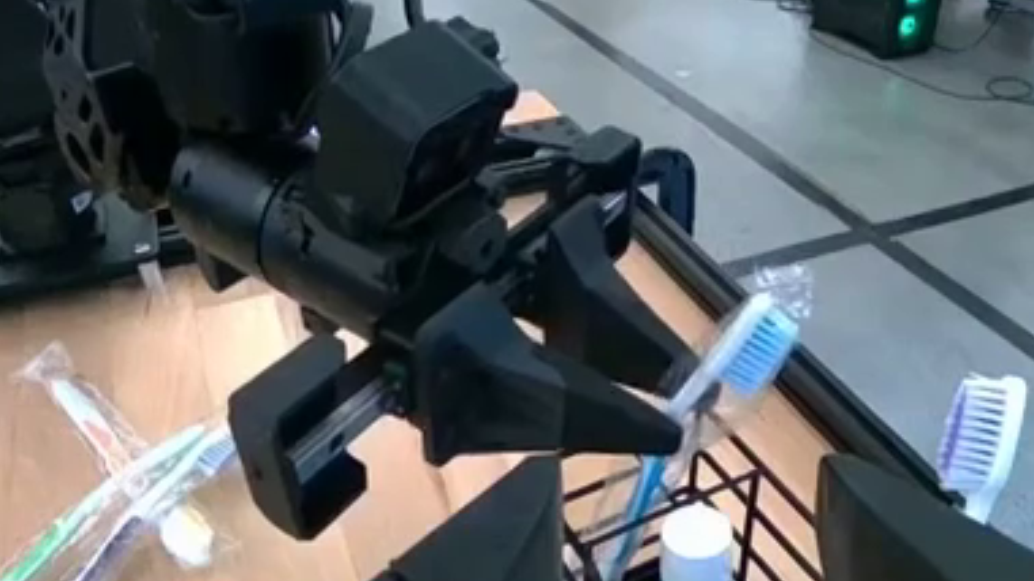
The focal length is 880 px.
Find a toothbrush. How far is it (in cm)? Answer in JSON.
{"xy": [986, 416], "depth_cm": 22.4}
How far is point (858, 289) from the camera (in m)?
2.104
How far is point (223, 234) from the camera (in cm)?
30.1
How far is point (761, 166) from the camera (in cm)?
259.5
